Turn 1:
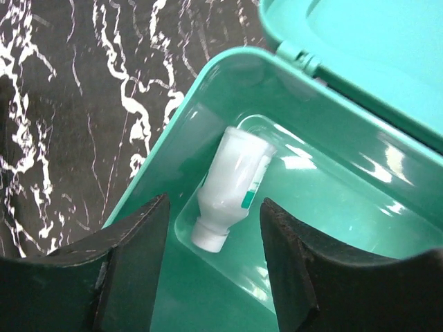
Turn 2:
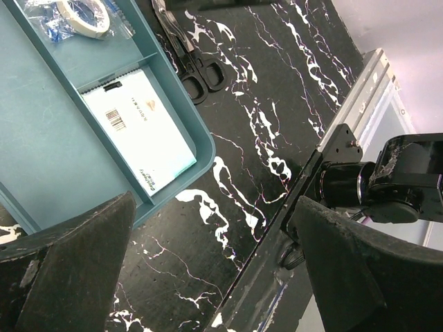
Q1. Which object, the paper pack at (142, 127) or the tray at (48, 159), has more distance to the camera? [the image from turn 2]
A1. Between the paper pack at (142, 127) and the tray at (48, 159), the object deeper in the scene is the paper pack.

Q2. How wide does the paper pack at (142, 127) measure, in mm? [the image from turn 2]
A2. The real width of the paper pack at (142, 127) is roughly 57 millimeters.

